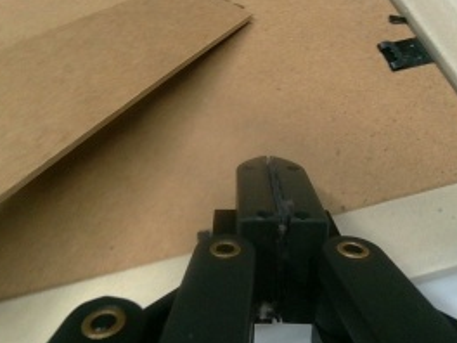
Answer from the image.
| the black turn clip_width (mm) | 19 |
| straight-line distance the backing board @ column 277, row 103 to the black turn clip @ column 402, row 52 (mm) | 63 |
| the black turn clip z-depth (mm) | 167 |
